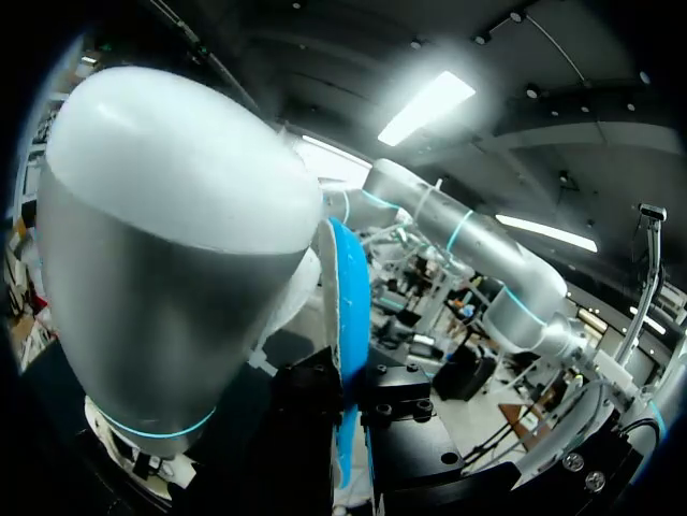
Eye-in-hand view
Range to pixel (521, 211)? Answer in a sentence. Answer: It's roughly 3.48 m from the lens.
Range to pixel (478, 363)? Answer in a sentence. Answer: It's roughly 1.70 m from the lens.
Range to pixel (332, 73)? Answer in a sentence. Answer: It's roughly 2.34 m from the lens.
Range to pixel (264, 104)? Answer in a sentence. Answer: It's roughly 3.53 m from the lens.
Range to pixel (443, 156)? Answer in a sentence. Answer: It's roughly 3.11 m from the lens.
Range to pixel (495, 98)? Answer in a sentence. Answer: It's roughly 1.45 m from the lens.
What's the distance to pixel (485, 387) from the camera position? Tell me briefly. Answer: Approximately 2.33 m.
